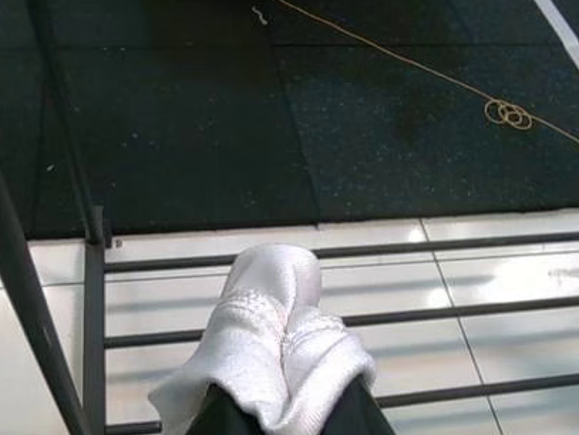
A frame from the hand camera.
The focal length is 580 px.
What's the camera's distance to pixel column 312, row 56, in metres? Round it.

about 1.20m

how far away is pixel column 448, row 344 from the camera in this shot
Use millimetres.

about 866mm

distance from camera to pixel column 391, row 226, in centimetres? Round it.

about 98cm

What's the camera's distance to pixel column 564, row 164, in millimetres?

about 1129mm

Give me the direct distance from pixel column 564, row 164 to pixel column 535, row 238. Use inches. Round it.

about 12in

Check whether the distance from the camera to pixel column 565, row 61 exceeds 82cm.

yep

